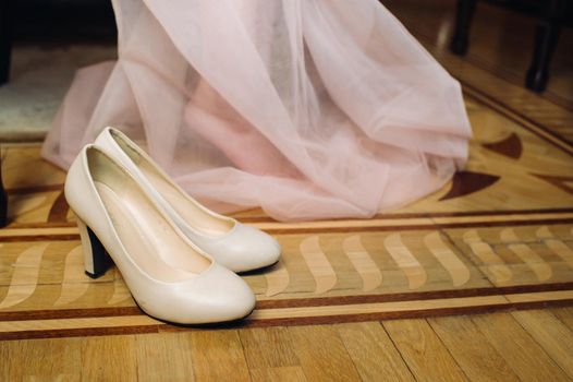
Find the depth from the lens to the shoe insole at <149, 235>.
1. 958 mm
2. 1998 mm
1.
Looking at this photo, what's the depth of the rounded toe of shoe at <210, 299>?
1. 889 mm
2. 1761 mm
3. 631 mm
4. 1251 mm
1.
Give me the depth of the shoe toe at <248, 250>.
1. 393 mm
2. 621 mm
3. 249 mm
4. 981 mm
4.
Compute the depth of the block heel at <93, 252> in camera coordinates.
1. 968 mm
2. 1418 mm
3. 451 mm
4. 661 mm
1.
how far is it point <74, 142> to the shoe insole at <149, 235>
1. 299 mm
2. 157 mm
1.
